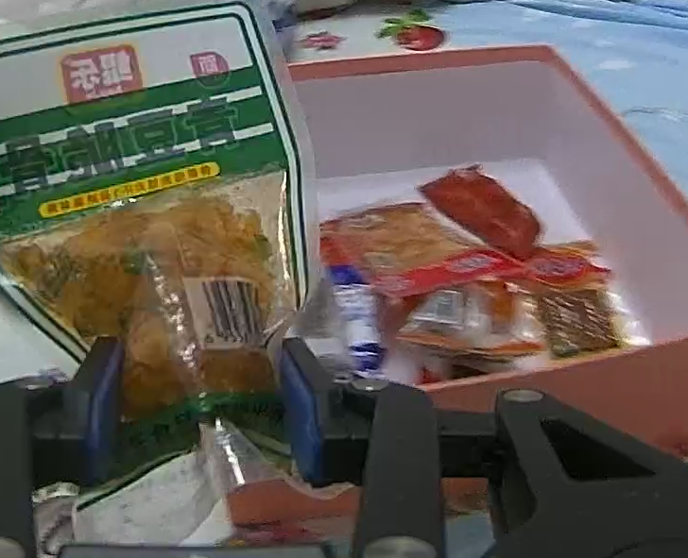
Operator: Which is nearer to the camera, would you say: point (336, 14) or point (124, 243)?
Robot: point (124, 243)
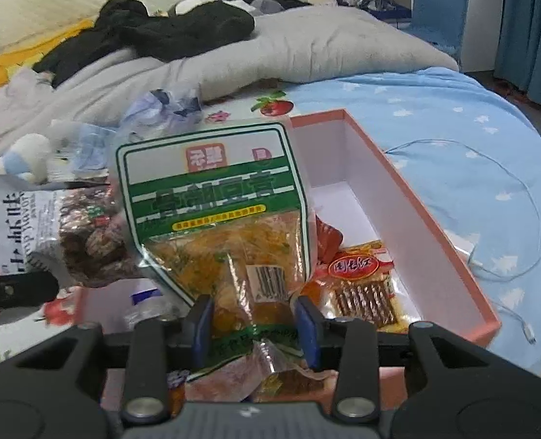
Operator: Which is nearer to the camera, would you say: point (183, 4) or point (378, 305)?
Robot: point (378, 305)
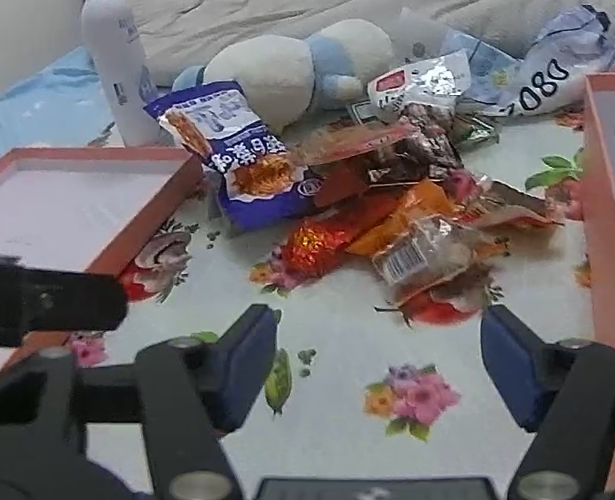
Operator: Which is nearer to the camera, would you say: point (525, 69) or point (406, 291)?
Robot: point (406, 291)
